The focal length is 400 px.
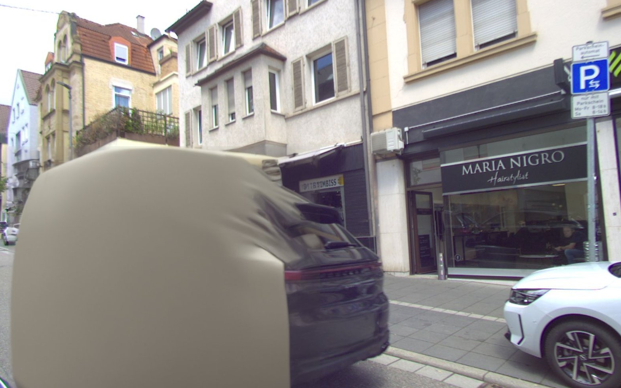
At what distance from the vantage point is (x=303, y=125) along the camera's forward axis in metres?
12.1

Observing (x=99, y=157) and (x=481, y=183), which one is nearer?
(x=481, y=183)

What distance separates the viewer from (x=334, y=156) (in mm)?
11121

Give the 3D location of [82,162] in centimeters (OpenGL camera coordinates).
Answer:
(-1414, 191, -2546)

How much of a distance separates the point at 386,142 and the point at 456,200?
4.43m

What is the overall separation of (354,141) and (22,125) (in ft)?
123

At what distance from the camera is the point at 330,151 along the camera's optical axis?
10660 mm

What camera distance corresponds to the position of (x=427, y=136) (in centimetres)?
913

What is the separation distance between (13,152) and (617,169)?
4692cm

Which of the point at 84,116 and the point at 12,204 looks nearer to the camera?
the point at 84,116

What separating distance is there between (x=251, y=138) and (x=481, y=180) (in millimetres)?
6954

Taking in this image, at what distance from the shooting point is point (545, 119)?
7.66 m

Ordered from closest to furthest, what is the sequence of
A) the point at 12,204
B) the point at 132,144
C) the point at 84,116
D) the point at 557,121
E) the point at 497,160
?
the point at 557,121
the point at 497,160
the point at 132,144
the point at 84,116
the point at 12,204

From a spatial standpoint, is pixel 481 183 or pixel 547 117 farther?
pixel 481 183

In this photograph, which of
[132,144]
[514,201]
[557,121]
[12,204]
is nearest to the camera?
[557,121]

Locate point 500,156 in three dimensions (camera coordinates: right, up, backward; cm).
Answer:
(402, 78, -821)

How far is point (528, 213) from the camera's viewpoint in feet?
60.0

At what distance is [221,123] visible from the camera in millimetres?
13615

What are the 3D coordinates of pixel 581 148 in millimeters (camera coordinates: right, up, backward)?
(5044, 822, -7185)

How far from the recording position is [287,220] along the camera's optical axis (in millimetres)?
2566

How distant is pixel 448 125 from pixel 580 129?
2.53 meters

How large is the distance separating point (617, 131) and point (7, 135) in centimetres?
5348

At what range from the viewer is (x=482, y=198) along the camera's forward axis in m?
14.3
